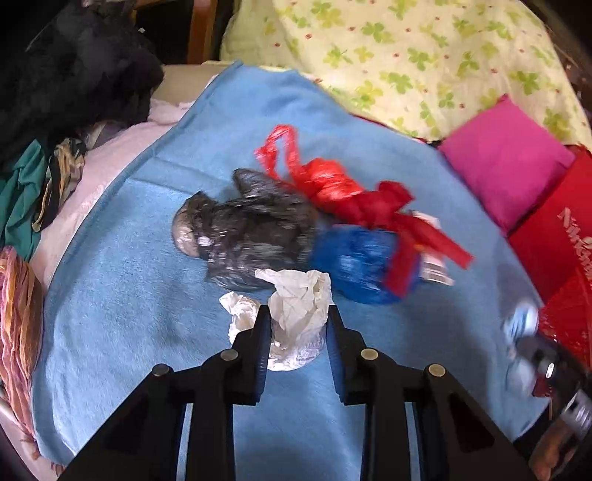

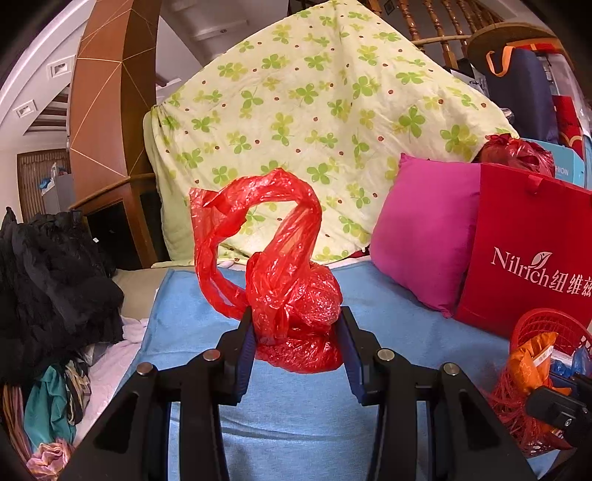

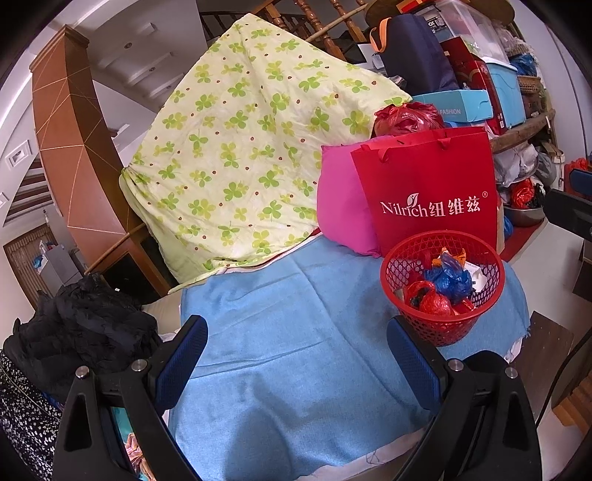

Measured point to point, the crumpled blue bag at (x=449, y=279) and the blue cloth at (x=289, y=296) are 50cm apart.
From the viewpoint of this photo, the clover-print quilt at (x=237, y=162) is 112cm away.
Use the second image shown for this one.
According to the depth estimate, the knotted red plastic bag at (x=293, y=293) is 11cm from the camera.
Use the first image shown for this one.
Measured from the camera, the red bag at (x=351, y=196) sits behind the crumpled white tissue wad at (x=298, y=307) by 12cm.
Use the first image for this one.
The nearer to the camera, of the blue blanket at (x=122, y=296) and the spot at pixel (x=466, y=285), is the blue blanket at (x=122, y=296).
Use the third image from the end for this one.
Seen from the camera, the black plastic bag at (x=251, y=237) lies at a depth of 16cm.
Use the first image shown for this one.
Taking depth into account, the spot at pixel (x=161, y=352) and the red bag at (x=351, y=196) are 23cm apart.
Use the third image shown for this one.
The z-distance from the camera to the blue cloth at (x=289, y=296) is 73cm.
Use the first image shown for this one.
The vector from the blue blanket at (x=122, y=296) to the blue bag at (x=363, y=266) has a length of 20cm.
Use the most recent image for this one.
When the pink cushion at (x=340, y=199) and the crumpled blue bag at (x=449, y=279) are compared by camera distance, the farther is the pink cushion.
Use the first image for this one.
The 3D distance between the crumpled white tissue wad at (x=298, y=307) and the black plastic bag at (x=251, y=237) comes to 7cm.
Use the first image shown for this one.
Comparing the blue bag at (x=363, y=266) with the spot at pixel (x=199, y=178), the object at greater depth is the spot at pixel (x=199, y=178).
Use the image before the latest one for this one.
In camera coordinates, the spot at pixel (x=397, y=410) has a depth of 5cm.
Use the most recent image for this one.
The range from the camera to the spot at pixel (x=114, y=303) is 78cm.
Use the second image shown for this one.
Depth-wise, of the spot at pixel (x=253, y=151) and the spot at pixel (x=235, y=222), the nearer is the spot at pixel (x=235, y=222).
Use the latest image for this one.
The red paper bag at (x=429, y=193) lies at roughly 42cm from the camera.
